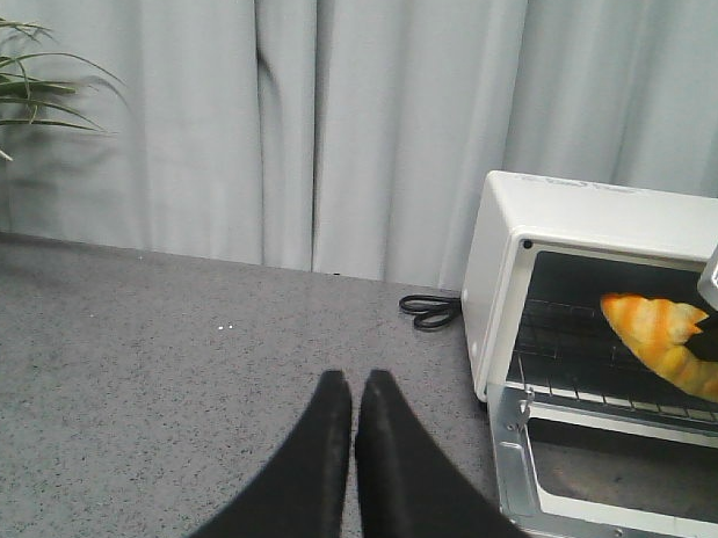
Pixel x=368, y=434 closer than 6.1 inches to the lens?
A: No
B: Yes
B
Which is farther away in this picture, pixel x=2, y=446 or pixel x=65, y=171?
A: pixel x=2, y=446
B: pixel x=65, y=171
B
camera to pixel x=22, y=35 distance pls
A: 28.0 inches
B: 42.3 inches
A
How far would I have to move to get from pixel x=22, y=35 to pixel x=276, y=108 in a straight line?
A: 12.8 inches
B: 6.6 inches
A
